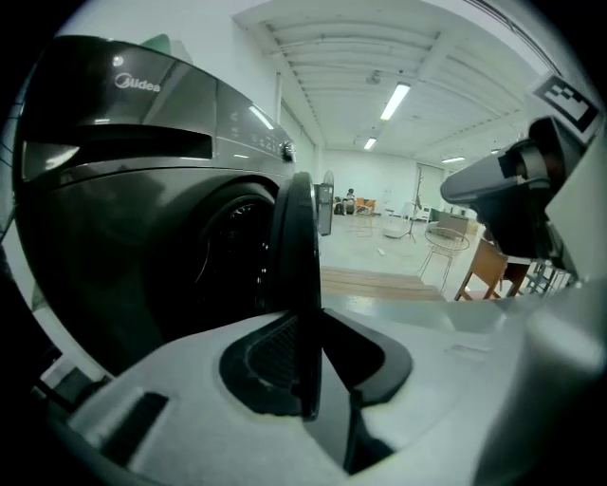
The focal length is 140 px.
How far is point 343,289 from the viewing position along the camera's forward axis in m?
1.146

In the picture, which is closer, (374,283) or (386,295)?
(386,295)

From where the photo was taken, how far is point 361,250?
232.5 centimetres

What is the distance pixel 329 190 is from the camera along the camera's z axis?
2.704 metres

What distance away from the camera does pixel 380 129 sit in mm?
3169

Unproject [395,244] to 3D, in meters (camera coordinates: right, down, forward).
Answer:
(1.802, 0.065, 2.642)

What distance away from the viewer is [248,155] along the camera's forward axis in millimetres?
217

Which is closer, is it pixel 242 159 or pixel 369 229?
pixel 242 159

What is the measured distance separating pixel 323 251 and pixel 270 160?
6.563ft

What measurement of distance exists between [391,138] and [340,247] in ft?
13.595

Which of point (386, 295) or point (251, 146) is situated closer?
point (251, 146)

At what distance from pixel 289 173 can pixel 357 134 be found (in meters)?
5.080

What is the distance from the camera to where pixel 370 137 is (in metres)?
3.539

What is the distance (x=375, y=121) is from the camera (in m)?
2.889

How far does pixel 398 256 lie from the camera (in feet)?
6.929

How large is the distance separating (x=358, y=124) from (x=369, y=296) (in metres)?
4.438

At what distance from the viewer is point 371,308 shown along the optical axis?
801 mm

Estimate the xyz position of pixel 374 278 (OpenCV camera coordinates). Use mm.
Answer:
(695, 384, 1365)

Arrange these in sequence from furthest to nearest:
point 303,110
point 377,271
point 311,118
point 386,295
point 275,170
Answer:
point 311,118 → point 303,110 → point 377,271 → point 386,295 → point 275,170

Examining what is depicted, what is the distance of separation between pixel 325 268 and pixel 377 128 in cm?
431.6

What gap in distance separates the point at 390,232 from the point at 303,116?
3.423 metres

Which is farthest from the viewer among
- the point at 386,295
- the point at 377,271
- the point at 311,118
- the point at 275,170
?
the point at 311,118

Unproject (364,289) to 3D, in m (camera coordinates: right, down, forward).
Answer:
(0.497, 0.417, 1.137)
